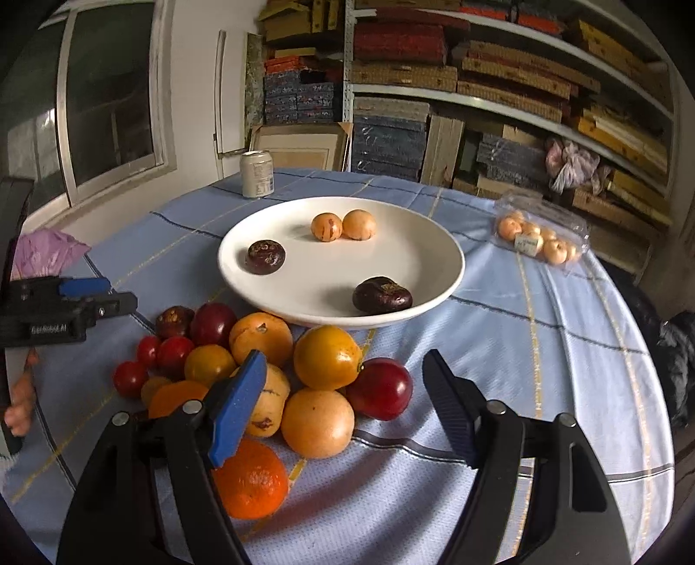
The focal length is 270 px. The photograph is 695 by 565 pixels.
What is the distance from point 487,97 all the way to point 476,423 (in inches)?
52.64

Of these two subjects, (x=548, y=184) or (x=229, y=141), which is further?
(x=229, y=141)

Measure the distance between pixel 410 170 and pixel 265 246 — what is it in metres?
1.211

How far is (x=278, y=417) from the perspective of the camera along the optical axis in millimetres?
126

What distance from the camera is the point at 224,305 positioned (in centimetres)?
18.8

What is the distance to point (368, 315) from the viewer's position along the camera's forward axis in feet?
0.720

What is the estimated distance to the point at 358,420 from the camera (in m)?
0.154

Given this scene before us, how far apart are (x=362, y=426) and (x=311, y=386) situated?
46 millimetres

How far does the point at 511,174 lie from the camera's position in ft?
3.269

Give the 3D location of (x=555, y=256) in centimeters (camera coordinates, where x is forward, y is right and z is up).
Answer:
(31.4, 32.7, 4.6)

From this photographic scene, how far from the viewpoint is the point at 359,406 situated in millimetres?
143

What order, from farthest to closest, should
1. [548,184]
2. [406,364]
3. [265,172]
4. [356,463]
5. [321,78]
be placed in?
[321,78], [548,184], [265,172], [406,364], [356,463]

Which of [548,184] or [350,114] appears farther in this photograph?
[350,114]

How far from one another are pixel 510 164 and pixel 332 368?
51.50 inches

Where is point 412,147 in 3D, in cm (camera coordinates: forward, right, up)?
(118.0, 34.3, 69.4)

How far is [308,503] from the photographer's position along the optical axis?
0.109 meters

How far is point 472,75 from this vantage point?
2.776 ft

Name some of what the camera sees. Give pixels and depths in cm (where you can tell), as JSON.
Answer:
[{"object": "pink cloth", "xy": [48, 248]}, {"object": "white plate", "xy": [448, 265], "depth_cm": 25.6}, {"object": "red plum", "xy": [382, 388], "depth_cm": 14.1}]
